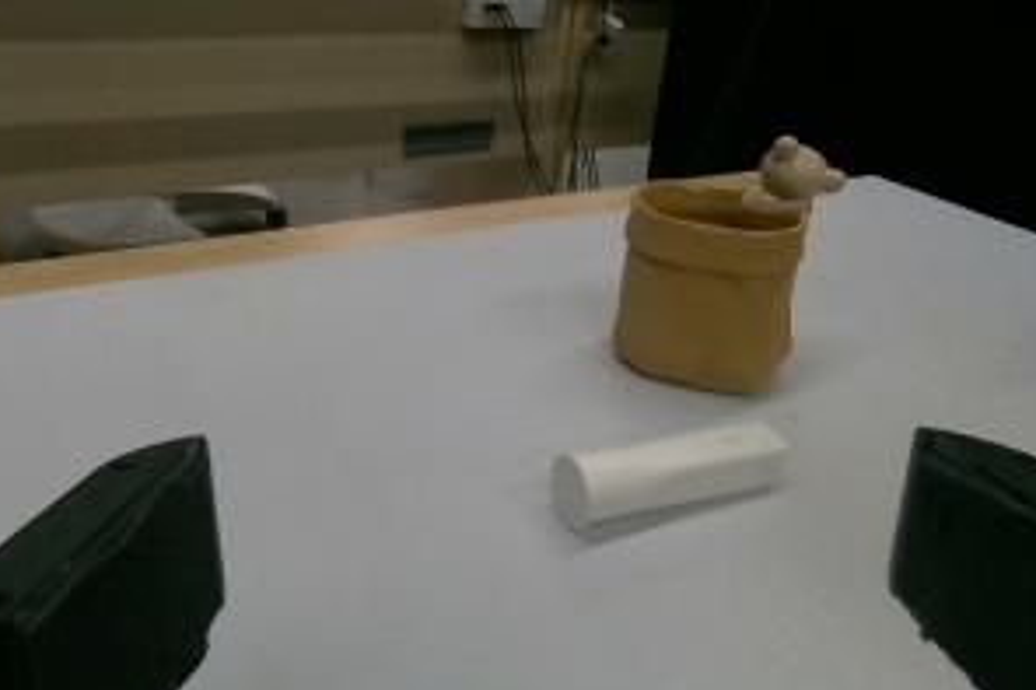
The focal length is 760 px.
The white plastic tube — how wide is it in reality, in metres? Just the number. 0.022
